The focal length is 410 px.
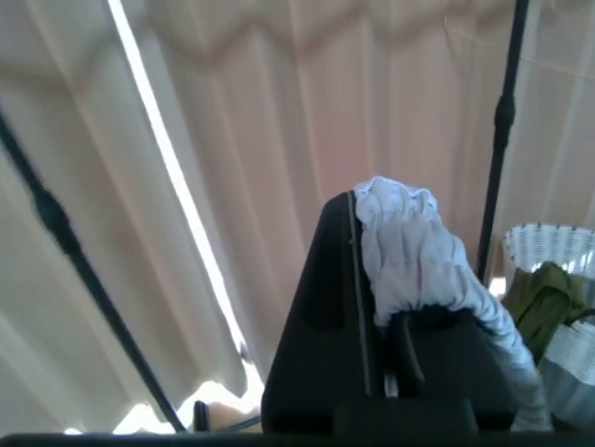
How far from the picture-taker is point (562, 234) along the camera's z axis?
92.7 centimetres

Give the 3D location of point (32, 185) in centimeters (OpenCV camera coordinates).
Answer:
(-33.5, -4.8, 54.0)

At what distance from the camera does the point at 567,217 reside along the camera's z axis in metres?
1.211

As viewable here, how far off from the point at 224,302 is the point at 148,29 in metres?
0.606

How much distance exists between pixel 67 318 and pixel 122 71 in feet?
1.891

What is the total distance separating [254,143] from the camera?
2.625 ft

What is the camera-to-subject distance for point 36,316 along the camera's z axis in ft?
2.896

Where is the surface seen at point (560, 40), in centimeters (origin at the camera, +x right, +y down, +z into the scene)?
(59.0, -41.1, 84.8)

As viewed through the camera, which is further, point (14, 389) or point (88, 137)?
point (14, 389)

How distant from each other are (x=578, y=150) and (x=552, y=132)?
0.139 meters

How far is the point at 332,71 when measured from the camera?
76.3 cm

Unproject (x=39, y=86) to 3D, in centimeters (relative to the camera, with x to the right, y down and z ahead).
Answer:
(-40.4, -21.5, 66.6)

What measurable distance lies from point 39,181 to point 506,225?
3.687 feet

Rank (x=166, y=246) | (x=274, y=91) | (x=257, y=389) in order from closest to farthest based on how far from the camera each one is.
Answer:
(x=274, y=91) → (x=166, y=246) → (x=257, y=389)

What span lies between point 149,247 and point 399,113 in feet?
2.032

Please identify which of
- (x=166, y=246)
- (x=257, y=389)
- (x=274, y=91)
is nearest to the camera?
(x=274, y=91)

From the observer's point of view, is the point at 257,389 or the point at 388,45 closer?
the point at 388,45

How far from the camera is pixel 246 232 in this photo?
0.918 meters

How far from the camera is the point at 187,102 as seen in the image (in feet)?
2.287

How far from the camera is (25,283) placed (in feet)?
2.753

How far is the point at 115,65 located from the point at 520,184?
3.288 feet

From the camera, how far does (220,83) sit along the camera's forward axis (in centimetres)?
73.8

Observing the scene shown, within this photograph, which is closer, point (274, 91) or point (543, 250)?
point (274, 91)
